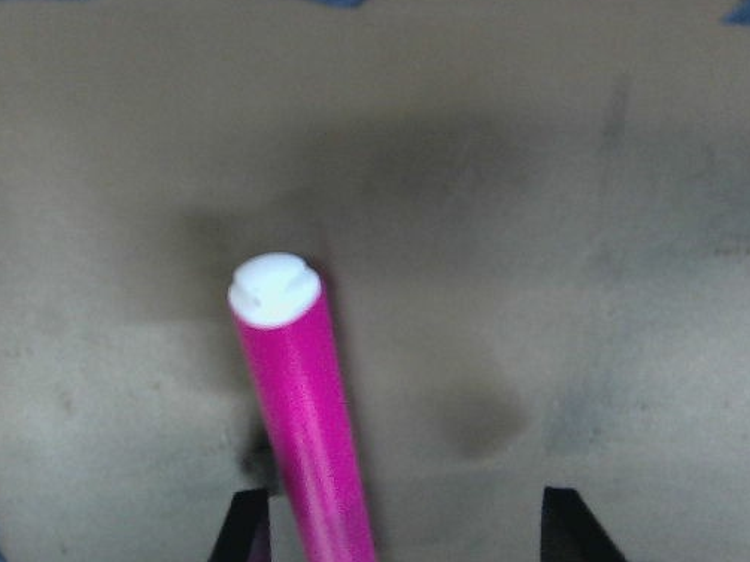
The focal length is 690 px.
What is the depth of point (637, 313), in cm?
13.5
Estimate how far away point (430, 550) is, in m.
0.17
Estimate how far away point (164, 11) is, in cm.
9.5
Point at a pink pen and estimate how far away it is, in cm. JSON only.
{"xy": [276, 294], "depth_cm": 11.0}
